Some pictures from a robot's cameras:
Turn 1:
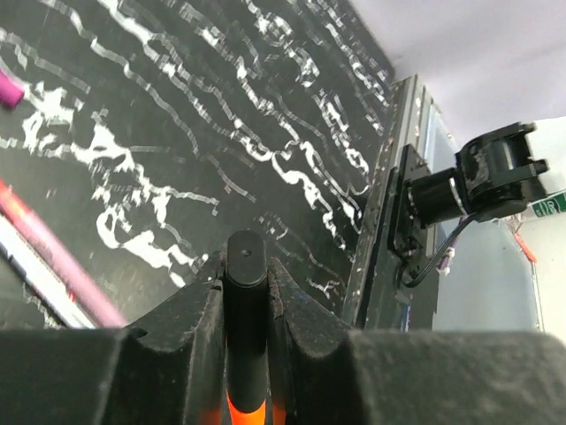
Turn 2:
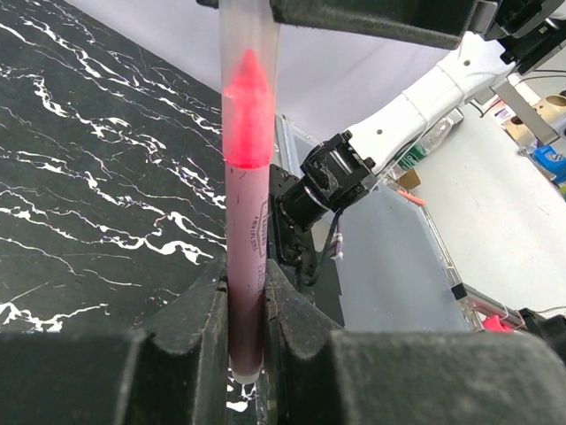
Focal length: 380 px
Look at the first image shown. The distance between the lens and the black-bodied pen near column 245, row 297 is 0.110 metres.
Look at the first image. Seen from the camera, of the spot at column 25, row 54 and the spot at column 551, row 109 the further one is the spot at column 551, row 109.
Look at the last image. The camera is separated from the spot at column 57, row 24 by 0.497 metres.
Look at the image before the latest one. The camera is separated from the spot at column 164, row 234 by 0.235 metres.
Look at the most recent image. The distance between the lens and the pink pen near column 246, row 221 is 0.097 metres.
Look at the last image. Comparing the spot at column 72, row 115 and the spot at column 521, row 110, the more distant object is the spot at column 521, row 110.
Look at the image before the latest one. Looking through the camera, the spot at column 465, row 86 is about 0.678 metres away.
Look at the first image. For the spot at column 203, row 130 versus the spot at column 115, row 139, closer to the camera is the spot at column 115, row 139.
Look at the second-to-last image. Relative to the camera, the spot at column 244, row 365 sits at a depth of 0.127 metres.
